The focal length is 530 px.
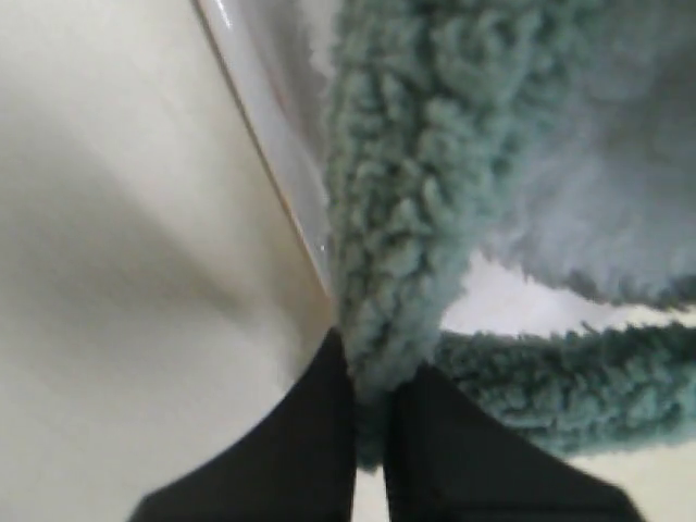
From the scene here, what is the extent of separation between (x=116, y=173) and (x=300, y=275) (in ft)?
0.187

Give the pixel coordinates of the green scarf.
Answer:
(402, 216)

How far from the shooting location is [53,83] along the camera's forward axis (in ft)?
0.396

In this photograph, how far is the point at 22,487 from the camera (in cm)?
13.9

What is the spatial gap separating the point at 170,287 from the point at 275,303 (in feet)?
0.100

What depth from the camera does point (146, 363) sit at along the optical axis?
0.145 m

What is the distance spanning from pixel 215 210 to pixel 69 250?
36 millimetres

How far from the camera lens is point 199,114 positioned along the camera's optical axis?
0.444 feet

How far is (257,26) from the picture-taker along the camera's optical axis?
13.5 cm

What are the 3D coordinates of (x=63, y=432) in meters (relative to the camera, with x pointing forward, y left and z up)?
(0.140, 0.073, -0.050)

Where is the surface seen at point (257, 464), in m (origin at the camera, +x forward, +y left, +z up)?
(0.064, 0.011, -0.027)

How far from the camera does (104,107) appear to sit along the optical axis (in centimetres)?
12.6

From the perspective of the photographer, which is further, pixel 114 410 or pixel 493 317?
pixel 493 317

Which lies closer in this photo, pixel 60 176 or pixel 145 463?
pixel 60 176

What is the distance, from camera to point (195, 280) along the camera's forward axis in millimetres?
145

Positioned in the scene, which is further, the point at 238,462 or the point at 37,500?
the point at 37,500

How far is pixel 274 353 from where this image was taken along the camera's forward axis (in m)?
0.161

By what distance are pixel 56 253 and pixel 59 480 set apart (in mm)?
62
